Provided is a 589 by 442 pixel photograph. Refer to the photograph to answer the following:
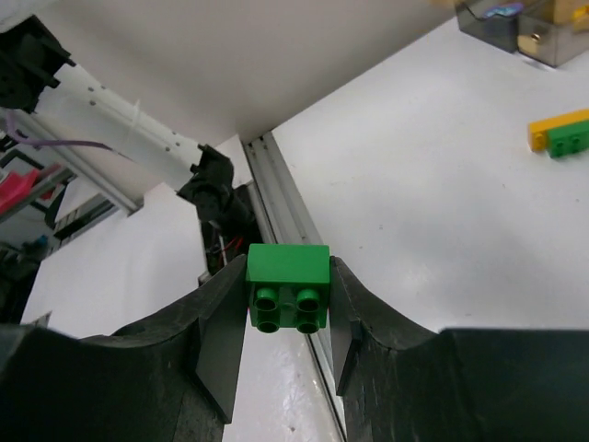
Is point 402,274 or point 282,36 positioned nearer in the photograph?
point 402,274

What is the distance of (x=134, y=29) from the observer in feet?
2.108

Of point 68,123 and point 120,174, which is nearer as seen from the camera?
point 68,123

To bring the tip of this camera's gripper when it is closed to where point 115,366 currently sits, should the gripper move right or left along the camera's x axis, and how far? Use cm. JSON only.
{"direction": "left", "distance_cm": 1.8}

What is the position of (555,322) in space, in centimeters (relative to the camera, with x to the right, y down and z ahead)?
(23.8, 9.8, 33.5)

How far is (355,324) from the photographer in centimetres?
7.9

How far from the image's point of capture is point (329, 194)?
1.915 feet

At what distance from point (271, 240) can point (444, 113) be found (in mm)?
343

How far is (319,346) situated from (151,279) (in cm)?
37.3

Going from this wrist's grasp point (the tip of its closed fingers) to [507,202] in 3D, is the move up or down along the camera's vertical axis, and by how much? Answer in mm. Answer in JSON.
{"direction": "up", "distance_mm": 39}

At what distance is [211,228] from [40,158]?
147.9cm

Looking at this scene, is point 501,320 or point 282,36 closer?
point 501,320

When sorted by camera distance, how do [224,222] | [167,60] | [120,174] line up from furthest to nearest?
[120,174], [167,60], [224,222]

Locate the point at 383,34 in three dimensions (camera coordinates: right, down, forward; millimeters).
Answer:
(175, -398, 775)

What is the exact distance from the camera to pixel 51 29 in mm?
615

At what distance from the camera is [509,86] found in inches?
21.52

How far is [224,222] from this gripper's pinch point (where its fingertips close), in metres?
0.447

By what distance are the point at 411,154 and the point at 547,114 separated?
0.183m

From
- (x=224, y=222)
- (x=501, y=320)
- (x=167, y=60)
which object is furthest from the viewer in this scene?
(x=167, y=60)

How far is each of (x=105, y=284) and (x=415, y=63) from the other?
2.466 feet

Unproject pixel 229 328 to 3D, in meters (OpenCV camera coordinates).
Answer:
(-0.021, 0.032, 0.106)

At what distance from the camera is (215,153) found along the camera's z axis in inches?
21.49

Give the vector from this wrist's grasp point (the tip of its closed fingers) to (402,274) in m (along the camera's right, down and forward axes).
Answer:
(0.127, 0.049, 0.290)

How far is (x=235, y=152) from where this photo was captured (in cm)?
79.0

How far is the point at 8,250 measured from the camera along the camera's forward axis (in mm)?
2330

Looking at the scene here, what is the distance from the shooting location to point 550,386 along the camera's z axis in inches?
1.20

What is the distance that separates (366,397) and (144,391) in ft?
0.113
